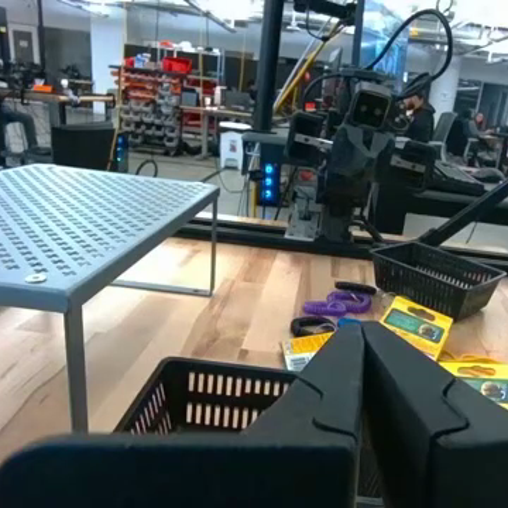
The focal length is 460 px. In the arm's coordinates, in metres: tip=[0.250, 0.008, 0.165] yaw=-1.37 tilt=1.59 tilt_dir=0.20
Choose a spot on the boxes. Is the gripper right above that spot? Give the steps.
Boxes: at (414, 328)
Going straight down, the gripper lands: below the picture
Offset right in the picture ≈ 0.108 m
Offset up in the picture ≈ 0.346 m
Picture right, in the arm's axes = (cos(yaw), sin(yaw)) = (cos(-1.37), sin(-1.37)) = (0.199, -0.980)
Picture up, in the arm's axes = (-sin(yaw), cos(yaw)) = (0.980, 0.199)
Move = offset right · picture right + offset up · picture up = 0.108 · (0.199, -0.980) + 0.346 · (0.980, 0.199) = (0.361, -0.037) m
Target = tip + move = (0.250, 0.008) + (0.361, -0.037) = (0.611, -0.029) m
Length of the move = √(0.361² + (-0.037)²) = 0.363 m
Lined up (within 0.02 m)? 0.363 ≥ 0.02, so no
